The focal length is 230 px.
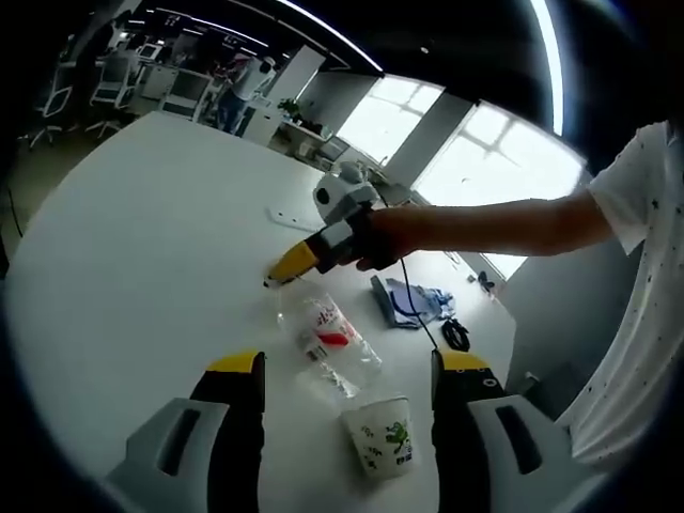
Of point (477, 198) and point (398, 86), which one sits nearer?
point (477, 198)

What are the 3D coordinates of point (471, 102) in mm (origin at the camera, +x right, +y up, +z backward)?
(1776, 2181, -2333)

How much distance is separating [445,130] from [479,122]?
21.21 inches

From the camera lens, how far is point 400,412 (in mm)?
167

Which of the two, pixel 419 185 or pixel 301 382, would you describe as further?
pixel 419 185

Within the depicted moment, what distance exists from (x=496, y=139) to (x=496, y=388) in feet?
10.387

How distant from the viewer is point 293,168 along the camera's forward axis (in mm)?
833

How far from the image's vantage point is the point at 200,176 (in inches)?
14.94

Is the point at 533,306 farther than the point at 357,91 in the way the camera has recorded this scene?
No

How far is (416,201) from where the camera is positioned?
2905 millimetres

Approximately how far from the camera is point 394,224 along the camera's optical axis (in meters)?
0.298

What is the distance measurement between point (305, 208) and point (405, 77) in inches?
170.24

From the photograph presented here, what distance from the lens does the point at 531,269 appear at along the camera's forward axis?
1.723 m

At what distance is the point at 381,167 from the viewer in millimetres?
3391

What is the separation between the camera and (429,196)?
2836mm

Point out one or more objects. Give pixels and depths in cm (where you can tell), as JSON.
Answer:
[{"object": "white table", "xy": [150, 235]}, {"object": "flat white strip", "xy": [289, 217], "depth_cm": 48.1}, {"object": "coiled black cable", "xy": [456, 333]}, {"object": "white paper cup", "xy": [379, 433], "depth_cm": 14.8}, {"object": "clear plastic bottle", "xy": [329, 340]}]

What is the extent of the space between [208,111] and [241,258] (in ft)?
9.306

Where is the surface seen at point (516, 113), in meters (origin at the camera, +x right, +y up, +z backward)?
(2.164, 1.796, -1.851)
